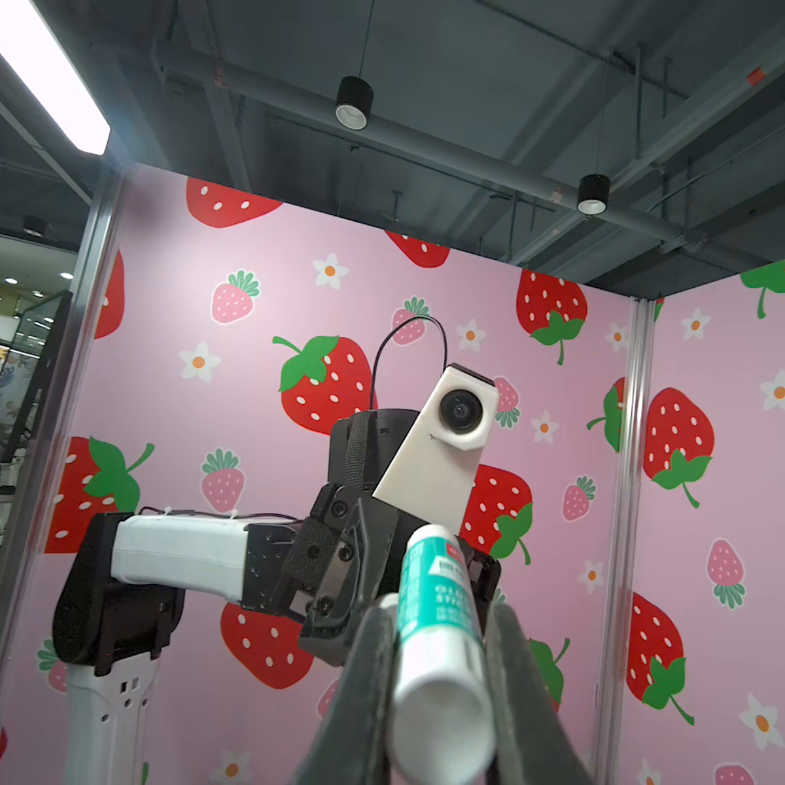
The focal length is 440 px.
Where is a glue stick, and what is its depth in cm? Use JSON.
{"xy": [441, 734], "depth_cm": 7.2}
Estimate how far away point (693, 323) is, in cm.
84.9
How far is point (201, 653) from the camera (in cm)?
67.6
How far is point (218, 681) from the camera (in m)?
0.680
